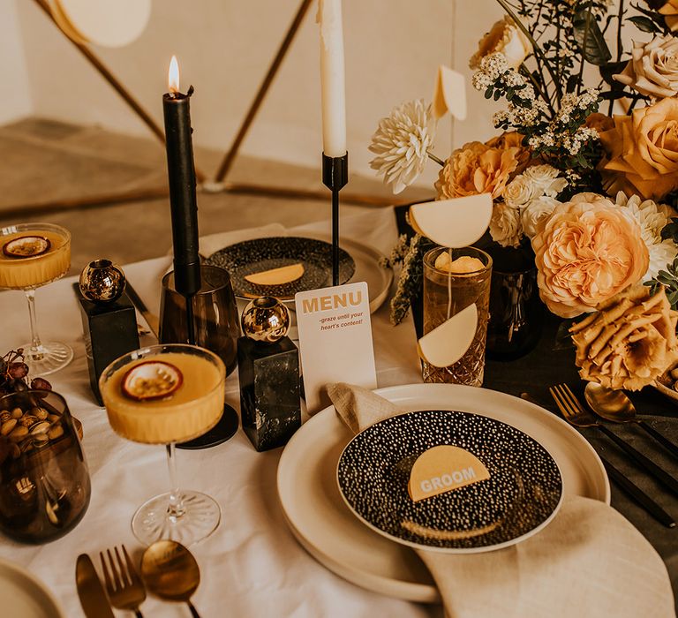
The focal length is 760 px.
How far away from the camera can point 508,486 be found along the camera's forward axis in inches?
30.9

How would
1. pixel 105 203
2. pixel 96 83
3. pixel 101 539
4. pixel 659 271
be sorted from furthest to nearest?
pixel 96 83 → pixel 105 203 → pixel 659 271 → pixel 101 539

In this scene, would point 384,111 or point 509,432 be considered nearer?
point 509,432

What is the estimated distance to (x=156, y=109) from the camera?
166 inches

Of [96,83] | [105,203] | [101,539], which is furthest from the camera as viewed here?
[96,83]

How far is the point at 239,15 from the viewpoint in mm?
3730

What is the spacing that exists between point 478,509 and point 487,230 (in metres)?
0.61

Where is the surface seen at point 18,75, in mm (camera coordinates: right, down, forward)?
(-1919, -1397, 4523)

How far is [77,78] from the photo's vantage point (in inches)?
173

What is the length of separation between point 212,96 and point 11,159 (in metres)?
1.12

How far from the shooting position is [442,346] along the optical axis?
95 cm

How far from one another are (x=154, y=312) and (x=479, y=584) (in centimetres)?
75

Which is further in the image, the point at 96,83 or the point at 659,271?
the point at 96,83

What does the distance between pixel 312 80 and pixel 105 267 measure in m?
2.93

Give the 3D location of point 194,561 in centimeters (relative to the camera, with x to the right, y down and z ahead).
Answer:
(-14, 25, 74)

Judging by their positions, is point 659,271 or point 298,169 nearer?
point 659,271

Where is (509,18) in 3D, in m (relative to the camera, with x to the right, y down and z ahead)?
(0.26, -0.44, 1.16)

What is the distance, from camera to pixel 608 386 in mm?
944

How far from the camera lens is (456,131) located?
335cm

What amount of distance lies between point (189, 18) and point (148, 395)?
141 inches

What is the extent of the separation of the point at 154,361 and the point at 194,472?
0.63ft

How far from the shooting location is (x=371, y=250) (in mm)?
1393

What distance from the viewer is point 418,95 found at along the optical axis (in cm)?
343
